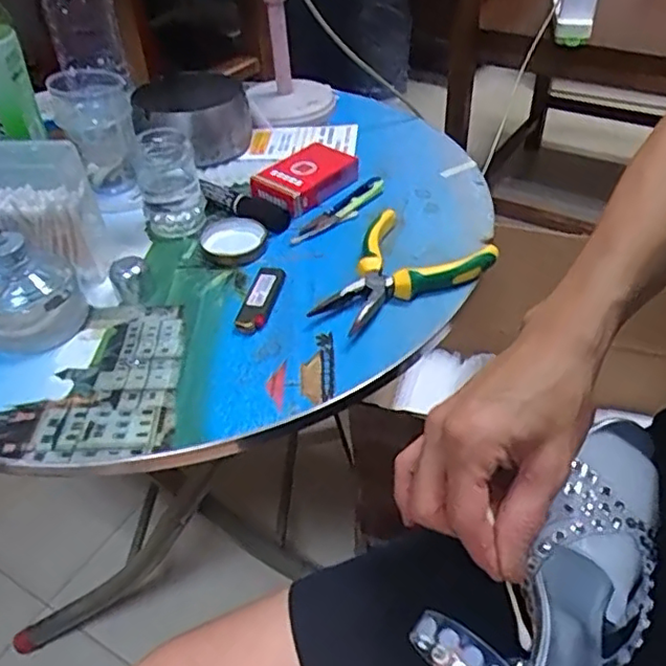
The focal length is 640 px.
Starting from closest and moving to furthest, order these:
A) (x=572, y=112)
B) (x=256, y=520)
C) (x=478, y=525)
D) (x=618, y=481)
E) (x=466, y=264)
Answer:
1. (x=478, y=525)
2. (x=618, y=481)
3. (x=466, y=264)
4. (x=256, y=520)
5. (x=572, y=112)

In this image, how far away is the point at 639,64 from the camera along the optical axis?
3.296 ft

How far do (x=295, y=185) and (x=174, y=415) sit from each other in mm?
260

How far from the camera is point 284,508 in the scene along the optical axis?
78.2 centimetres

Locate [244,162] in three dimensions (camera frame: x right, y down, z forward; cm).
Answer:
(-8.9, -17.1, 64.3)

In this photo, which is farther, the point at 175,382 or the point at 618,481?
the point at 175,382

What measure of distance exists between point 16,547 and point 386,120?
733 mm

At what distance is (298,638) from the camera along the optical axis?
0.407m

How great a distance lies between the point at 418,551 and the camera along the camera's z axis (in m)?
0.422

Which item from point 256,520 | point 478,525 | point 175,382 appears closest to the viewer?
point 478,525

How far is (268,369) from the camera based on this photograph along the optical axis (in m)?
0.429

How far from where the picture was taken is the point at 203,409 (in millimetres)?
403

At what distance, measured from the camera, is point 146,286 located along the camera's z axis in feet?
1.610

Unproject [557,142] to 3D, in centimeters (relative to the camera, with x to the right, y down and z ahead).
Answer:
(60.5, -51.2, 172.1)

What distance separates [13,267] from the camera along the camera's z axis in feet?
1.408

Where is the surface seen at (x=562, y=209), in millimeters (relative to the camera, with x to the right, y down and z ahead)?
(435, -233, 1210)

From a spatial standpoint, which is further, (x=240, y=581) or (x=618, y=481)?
(x=240, y=581)

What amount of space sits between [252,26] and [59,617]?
99.9 cm

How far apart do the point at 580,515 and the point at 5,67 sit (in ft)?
1.751

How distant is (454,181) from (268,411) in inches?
12.68

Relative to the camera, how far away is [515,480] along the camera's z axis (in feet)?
1.097

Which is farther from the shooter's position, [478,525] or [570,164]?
[570,164]

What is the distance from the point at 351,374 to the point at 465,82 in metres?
0.916
